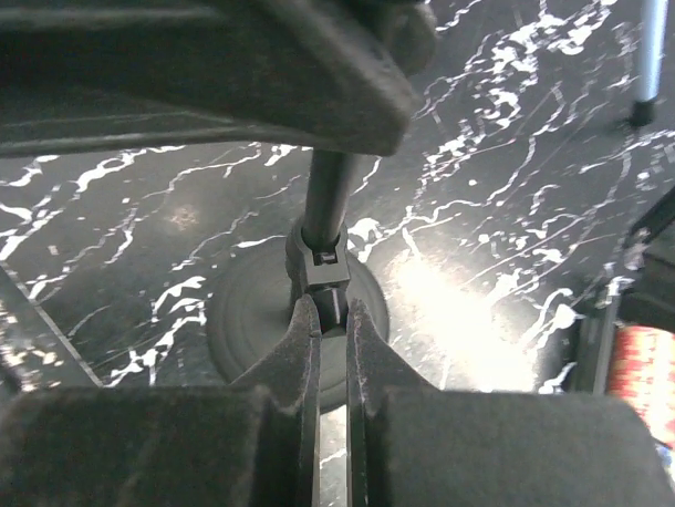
- the spot at pixel (526, 326) depth from viewpoint (mm): 303
- the spot at pixel (526, 326) to the spot at pixel (556, 192) dist (mm): 122
- line length the spot at pixel (459, 261) to the spot at pixel (117, 248) (mm): 236
- distance camera to the spot at pixel (117, 248) (mm): 285
- lens-to-spot at pixel (590, 79) distance (mm): 412
- the spot at pixel (662, 482) distance to camera (mm): 29
